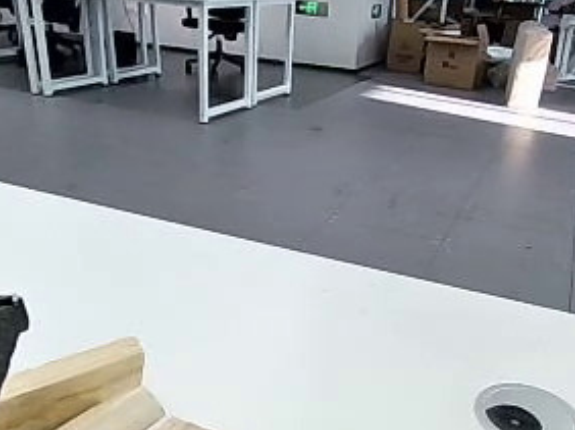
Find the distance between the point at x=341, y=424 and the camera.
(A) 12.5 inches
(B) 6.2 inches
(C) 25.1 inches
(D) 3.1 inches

(A) 12.5 inches

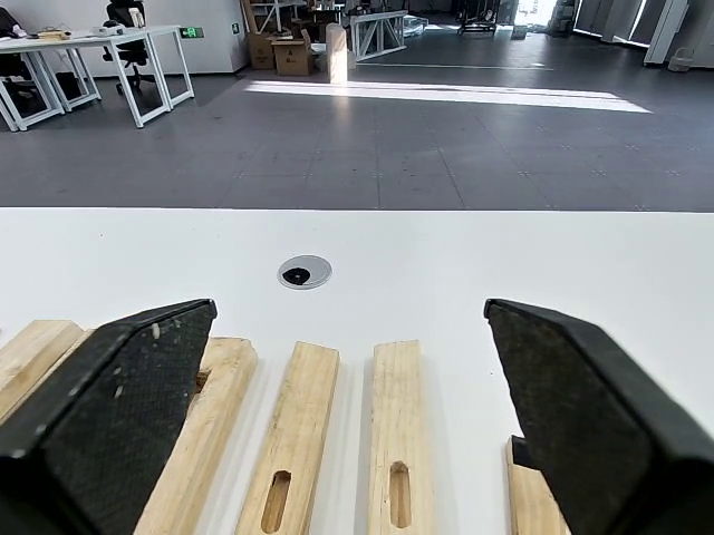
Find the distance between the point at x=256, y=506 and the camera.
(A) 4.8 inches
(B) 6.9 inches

(B) 6.9 inches

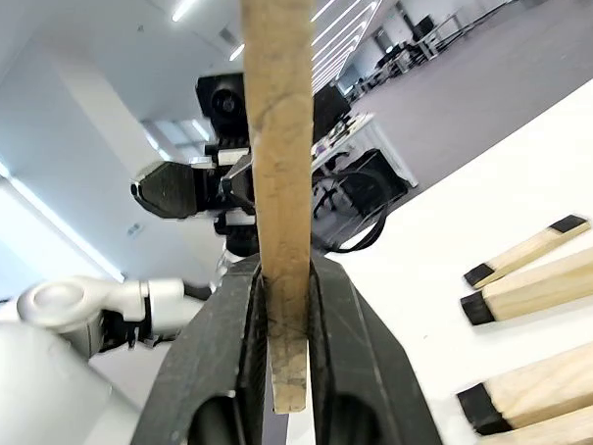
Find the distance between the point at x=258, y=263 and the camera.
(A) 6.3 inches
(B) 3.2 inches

(B) 3.2 inches

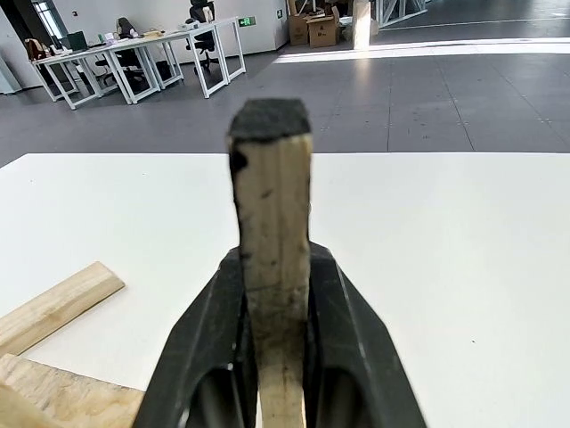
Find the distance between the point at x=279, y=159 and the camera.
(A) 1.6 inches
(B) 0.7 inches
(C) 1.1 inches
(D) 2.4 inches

(D) 2.4 inches

